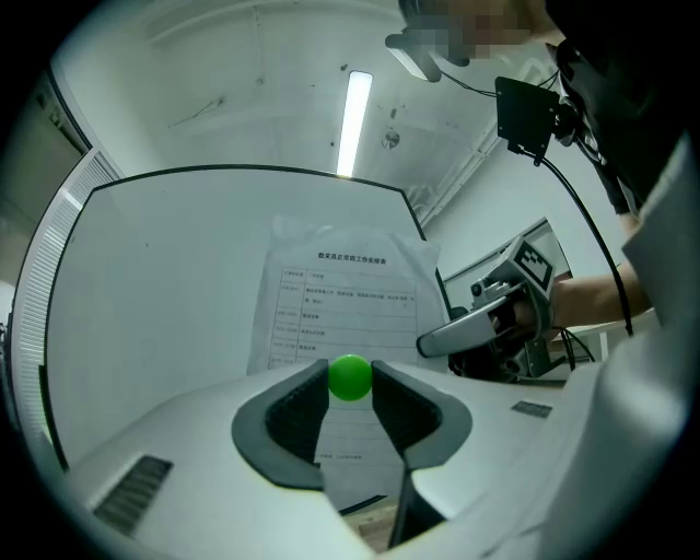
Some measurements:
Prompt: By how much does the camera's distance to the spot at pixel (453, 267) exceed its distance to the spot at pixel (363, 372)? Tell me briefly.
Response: Depth difference is 2.71 m.

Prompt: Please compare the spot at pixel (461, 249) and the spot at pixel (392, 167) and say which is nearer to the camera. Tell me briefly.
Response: Looks like the spot at pixel (392, 167).

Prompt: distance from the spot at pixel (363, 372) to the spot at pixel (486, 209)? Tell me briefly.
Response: The distance is about 3.03 m.

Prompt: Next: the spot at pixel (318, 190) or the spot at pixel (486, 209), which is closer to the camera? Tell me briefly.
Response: Pretty sure it's the spot at pixel (318, 190).

